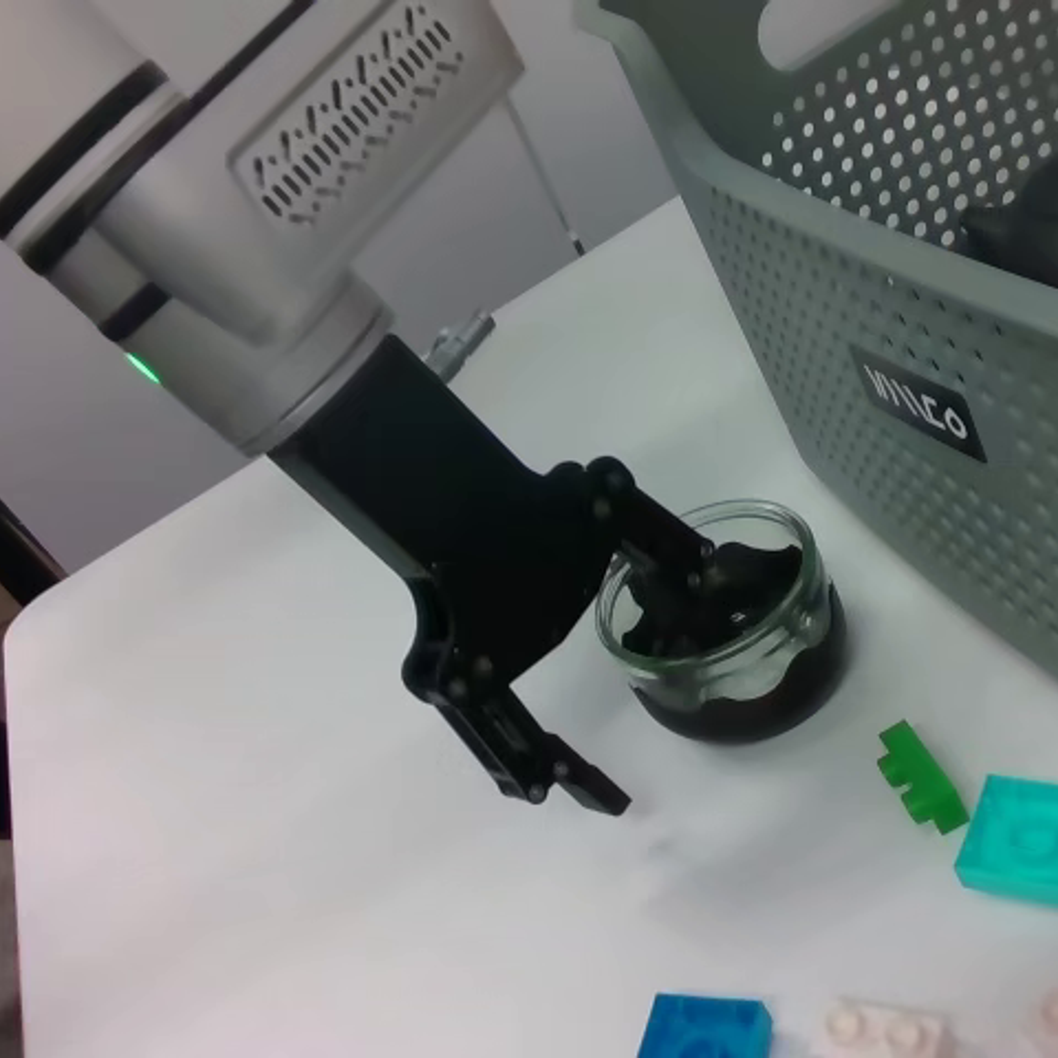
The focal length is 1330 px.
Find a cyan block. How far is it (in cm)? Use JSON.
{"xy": [1032, 843], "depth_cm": 35.4}
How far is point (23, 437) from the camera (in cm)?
81.8
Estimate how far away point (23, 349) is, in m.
0.791
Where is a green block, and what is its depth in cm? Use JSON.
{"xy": [929, 799], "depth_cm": 37.5}
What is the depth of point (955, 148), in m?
0.525
